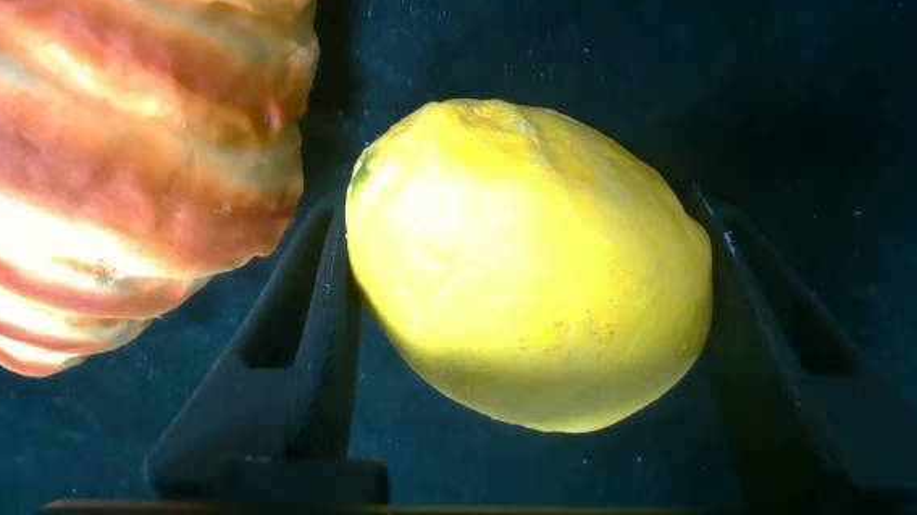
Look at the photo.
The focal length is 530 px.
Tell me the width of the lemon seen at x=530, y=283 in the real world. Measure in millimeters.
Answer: About 59 mm
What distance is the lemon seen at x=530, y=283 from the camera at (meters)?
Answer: About 0.086 m
